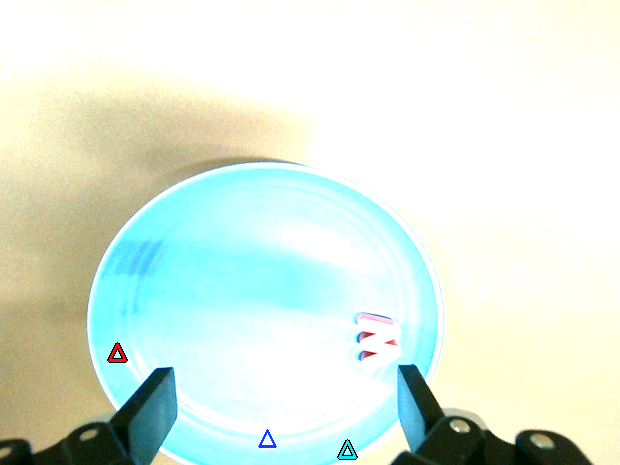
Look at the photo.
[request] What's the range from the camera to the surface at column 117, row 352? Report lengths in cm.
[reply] about 21.5 cm
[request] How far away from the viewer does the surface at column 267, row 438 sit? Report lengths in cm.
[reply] about 24.6 cm
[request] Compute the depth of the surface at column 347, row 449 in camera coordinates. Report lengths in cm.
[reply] about 23.6 cm
